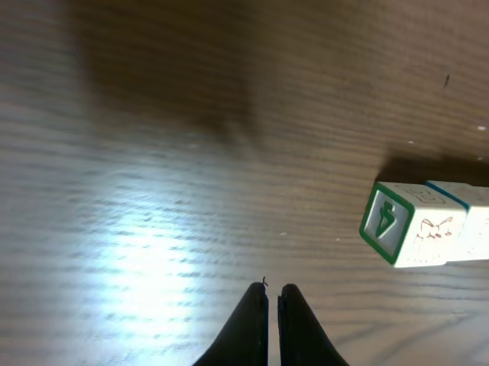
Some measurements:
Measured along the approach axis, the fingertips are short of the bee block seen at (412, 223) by 4.5 cm.
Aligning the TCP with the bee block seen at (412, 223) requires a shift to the right.
